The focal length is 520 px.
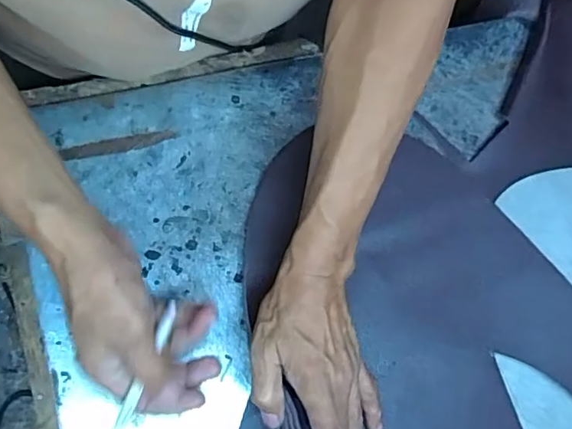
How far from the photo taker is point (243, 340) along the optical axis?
0.434m

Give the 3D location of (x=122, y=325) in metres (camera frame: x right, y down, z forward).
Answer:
(-0.097, 0.065, 0.297)

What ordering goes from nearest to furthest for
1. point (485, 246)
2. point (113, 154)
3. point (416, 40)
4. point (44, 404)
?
1. point (416, 40)
2. point (44, 404)
3. point (113, 154)
4. point (485, 246)

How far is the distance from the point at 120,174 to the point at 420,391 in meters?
0.308

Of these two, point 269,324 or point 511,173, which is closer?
point 269,324

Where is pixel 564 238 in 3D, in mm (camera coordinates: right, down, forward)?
(240, 20, 504)

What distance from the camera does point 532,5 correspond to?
0.557 m

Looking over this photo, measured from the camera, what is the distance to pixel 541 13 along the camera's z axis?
0.548m

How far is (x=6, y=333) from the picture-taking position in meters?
0.412

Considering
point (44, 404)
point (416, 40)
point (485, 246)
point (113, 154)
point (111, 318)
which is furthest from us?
point (485, 246)

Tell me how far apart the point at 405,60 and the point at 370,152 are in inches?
2.53

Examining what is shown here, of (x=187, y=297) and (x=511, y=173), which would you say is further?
(x=511, y=173)

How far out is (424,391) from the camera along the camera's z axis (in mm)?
454

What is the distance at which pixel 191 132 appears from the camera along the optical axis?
452 mm

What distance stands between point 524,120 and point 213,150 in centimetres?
29.0

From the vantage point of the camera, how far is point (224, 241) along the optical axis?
1.458ft

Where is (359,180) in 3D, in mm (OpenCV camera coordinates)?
(49, -25, 381)

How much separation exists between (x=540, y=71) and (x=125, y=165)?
39.7 centimetres

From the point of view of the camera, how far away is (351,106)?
0.369m

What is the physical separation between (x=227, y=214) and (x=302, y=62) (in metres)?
0.161

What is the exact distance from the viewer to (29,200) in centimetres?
29.6

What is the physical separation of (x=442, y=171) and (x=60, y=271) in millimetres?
350

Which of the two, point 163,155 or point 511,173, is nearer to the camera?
point 163,155
